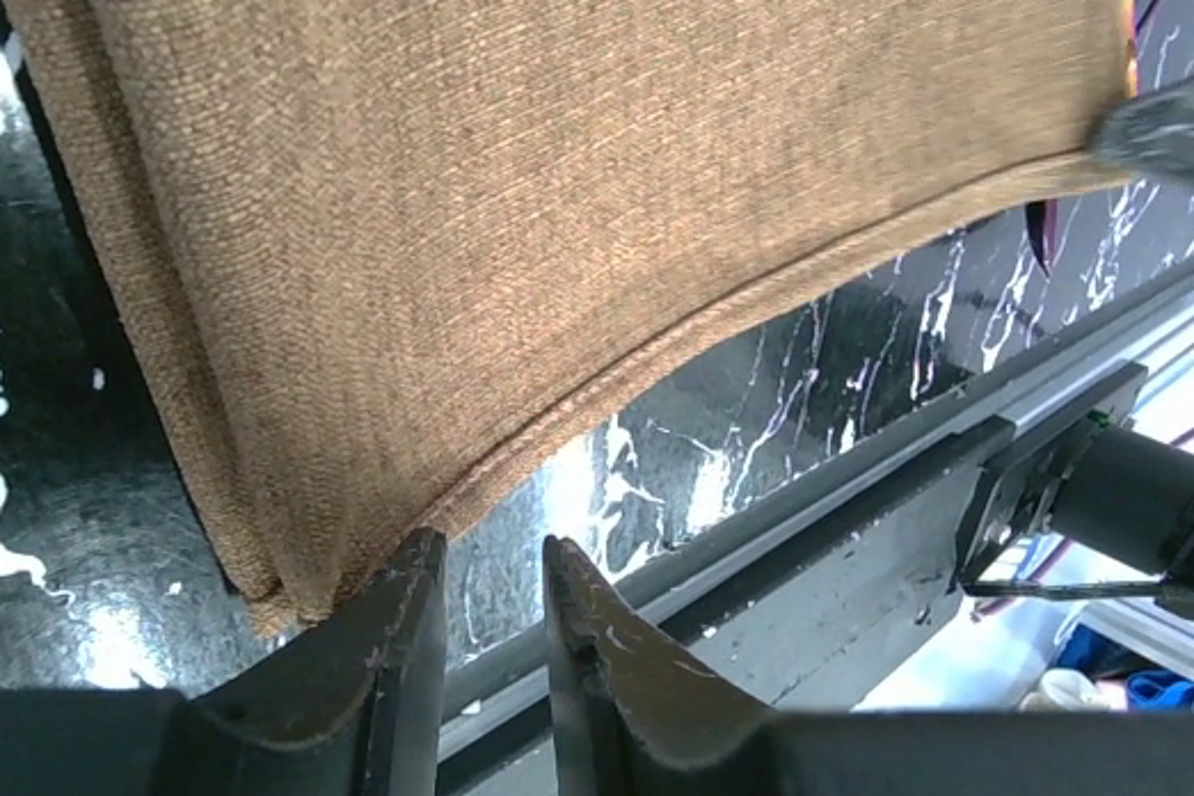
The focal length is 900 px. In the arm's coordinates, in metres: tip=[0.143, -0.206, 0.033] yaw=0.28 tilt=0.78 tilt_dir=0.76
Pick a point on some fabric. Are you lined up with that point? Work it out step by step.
Fabric: pixel (433, 161)
Where the gripper would land if lowered vertically: (430, 503)
Gap right in the image ~ 0.005 m
Gap up in the image ~ 0.060 m
Image right, in the arm's axes = (cos(yaw), sin(yaw)) = (cos(0.28), sin(0.28)) = (0.961, 0.276)
Image up, in the arm's axes = (-sin(yaw), cos(yaw)) = (-0.276, 0.961)
Move = gap right * image right + gap up * image up = 0.005 * (0.961, 0.276) + 0.060 * (-0.276, 0.961) = (-0.012, 0.059) m
Goal = tip + move = (0.143, -0.206) + (-0.012, 0.059) = (0.131, -0.147) m
Distance to move = sqrt((-0.012)**2 + 0.059**2) = 0.060 m
Lined up (within 0.02 m)? 0.060 >= 0.02, so no
